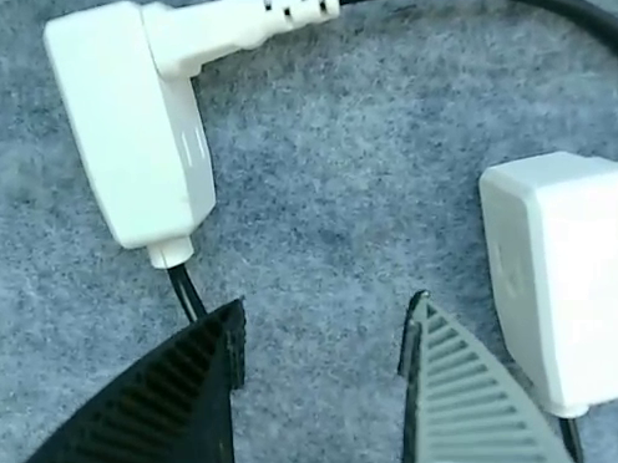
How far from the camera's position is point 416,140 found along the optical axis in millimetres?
135

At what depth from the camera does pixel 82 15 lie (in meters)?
0.108

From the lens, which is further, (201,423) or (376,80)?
(376,80)

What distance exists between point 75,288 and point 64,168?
3.5 cm

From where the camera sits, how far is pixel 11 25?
137 mm

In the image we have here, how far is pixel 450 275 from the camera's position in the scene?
14.4 centimetres

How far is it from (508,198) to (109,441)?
88 mm

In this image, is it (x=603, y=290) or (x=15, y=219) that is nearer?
(x=603, y=290)

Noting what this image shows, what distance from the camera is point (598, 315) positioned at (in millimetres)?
116

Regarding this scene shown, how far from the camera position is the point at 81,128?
0.113 m

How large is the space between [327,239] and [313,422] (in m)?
0.056

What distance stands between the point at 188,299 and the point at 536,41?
100mm

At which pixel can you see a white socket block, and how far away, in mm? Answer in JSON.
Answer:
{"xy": [131, 128], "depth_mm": 113}

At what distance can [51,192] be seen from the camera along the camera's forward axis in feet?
0.493

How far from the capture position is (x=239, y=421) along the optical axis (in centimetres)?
16.5

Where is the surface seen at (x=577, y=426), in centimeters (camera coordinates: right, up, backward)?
(7.0, -5.1, -15.1)

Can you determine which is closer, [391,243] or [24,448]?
[391,243]

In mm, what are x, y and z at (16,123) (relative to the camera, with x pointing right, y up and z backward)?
(-77, 28, -145)
